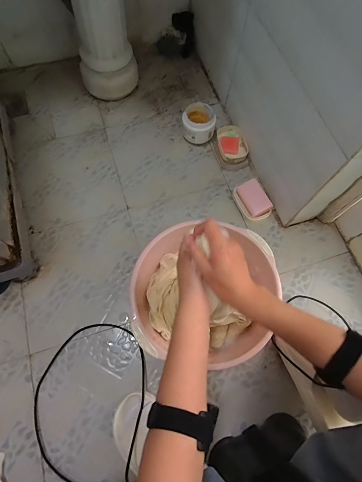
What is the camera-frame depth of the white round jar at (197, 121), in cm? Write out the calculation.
Edges: (199, 101), (199, 145)
Physical size across the line of sight ≈ 13.3 cm
Apparent size = 145 − 101 = 44 px
Focal length ≈ 270 px
Distance = focal length × physical size ÷ apparent size = 270 × 13.3 ÷ 44 = 81.6 cm
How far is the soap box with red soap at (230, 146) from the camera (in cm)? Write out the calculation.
Edges: (232, 125), (232, 163)
Physical size across the line of sight ≈ 12.0 cm
Apparent size = 163 − 125 = 38 px
Distance = focal length × physical size ÷ apparent size = 270 × 12.0 ÷ 38 = 85.3 cm
